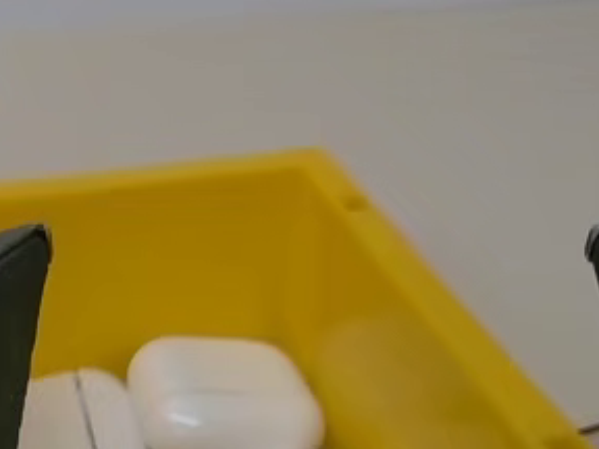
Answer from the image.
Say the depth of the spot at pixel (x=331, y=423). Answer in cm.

24.3 cm

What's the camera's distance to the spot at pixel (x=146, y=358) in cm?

23.5 cm

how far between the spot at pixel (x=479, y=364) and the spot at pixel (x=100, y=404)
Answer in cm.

10.2 cm

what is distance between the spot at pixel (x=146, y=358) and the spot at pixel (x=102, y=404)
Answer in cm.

2.0 cm

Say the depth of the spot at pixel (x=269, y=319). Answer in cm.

26.3 cm

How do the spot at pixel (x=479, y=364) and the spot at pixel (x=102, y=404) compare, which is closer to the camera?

the spot at pixel (x=479, y=364)

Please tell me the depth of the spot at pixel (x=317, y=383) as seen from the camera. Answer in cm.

25.0 cm

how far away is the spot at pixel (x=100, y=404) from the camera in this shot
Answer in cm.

22.0 cm

